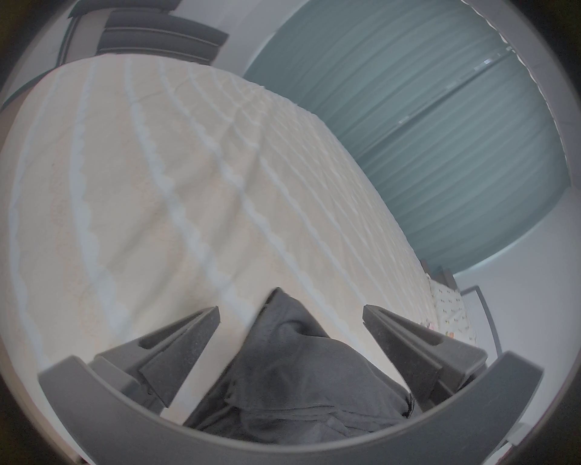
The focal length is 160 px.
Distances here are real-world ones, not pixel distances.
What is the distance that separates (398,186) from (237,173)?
4.989 ft

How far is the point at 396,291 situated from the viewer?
382mm

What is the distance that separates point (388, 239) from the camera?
0.574 metres

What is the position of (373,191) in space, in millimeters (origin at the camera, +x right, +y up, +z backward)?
(510, 253, -878)

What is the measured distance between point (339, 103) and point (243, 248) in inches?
64.34

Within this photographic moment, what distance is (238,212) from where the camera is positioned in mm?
161

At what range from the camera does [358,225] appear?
0.387 m

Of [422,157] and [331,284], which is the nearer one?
[331,284]

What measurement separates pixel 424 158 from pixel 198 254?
5.426 ft

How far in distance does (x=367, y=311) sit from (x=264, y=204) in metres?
0.158

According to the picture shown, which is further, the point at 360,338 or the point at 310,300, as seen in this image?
the point at 360,338

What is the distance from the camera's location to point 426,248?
131.4 centimetres

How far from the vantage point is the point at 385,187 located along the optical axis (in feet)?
4.230

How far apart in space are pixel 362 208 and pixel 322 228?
0.315 meters

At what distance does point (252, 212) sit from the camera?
0.175m

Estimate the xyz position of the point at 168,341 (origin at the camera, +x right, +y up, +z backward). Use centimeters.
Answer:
(-5.0, -4.5, -4.6)

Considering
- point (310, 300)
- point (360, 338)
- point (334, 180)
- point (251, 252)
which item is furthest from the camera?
point (334, 180)

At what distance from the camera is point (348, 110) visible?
1.139 m

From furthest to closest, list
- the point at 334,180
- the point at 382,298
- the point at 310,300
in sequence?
1. the point at 334,180
2. the point at 382,298
3. the point at 310,300

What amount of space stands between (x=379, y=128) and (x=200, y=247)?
5.198ft

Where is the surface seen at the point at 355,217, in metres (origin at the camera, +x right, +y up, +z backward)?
(0.174, 0.042, -0.399)

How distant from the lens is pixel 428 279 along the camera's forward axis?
1078mm

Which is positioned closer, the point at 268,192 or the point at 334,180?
the point at 268,192
